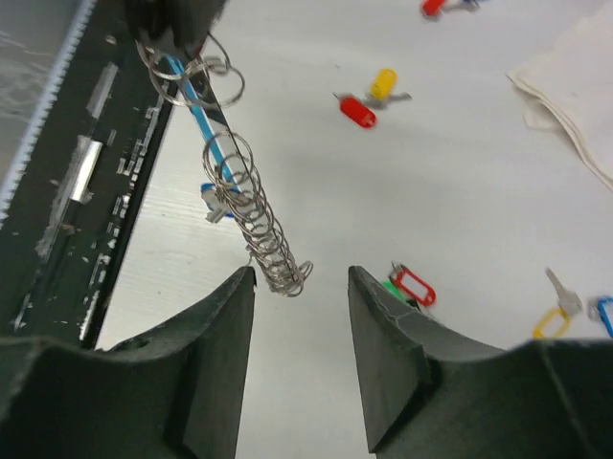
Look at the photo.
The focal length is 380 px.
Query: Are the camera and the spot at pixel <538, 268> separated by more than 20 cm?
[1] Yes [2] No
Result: [1] Yes
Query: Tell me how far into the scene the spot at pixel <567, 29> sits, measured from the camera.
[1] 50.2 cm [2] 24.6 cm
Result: [1] 50.2 cm
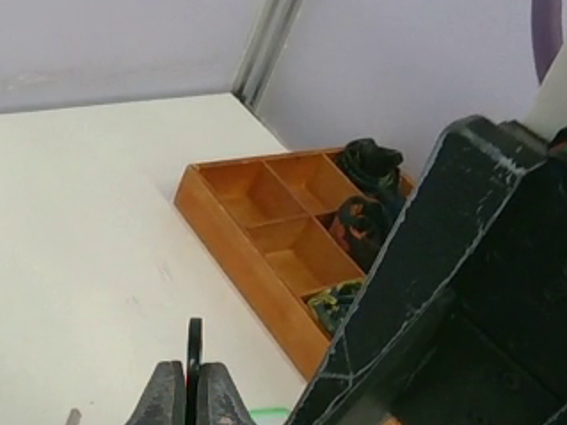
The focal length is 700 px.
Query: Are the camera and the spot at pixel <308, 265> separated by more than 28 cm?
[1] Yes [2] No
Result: [1] Yes
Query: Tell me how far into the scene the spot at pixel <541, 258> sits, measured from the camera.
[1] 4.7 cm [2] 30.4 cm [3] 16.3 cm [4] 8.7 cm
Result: [3] 16.3 cm
